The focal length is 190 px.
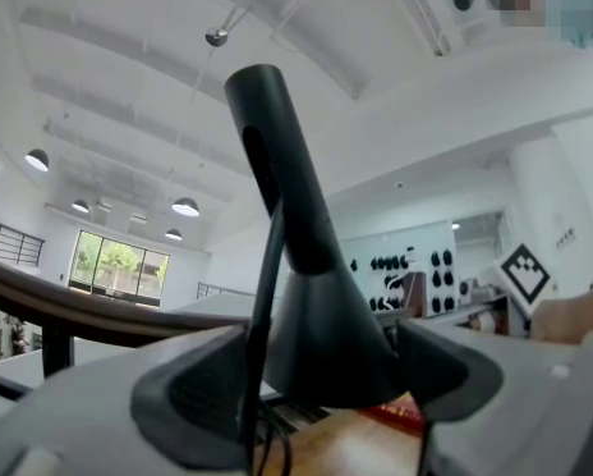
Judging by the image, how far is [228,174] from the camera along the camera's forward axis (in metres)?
4.297

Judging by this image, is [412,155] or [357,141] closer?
[412,155]

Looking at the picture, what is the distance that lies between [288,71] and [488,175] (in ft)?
11.296

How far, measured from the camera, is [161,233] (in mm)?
5659

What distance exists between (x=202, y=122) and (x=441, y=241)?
4.673 m

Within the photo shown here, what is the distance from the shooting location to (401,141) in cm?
159.7

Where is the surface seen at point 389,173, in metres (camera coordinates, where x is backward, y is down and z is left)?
(-1.689, -0.633, -0.897)

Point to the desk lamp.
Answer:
(316, 303)

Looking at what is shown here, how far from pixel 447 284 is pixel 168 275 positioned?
7.204 metres

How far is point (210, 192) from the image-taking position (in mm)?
4886

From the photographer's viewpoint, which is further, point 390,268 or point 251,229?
point 251,229

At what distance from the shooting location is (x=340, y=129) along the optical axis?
2422 millimetres

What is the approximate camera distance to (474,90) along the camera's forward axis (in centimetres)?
101.1

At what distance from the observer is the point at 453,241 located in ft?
8.215

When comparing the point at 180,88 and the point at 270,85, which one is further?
the point at 180,88

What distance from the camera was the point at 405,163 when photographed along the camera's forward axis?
1522mm

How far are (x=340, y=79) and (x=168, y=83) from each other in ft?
8.646

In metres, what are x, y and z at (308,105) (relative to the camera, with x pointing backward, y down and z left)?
(-2.619, -2.053, -0.152)
